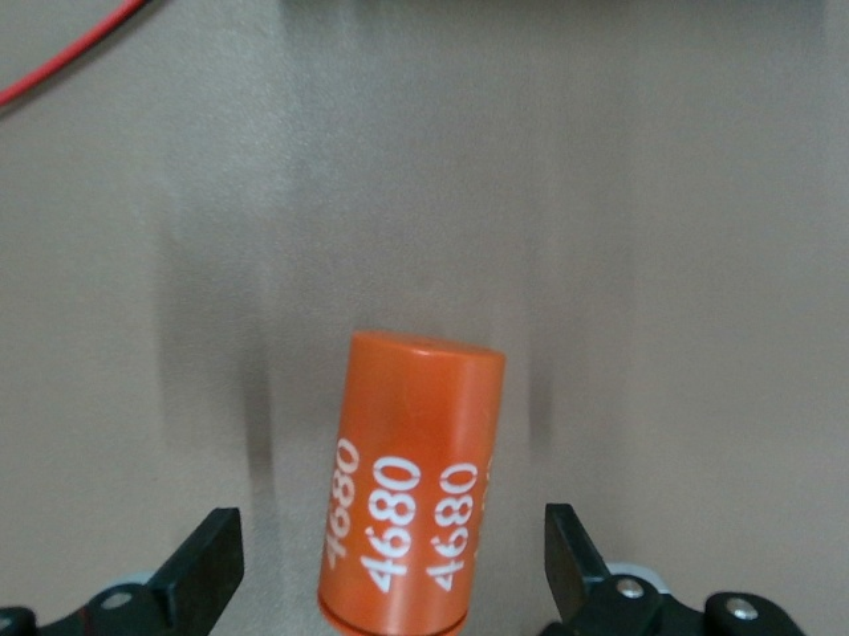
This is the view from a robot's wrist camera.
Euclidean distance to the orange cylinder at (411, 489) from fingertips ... 38 mm
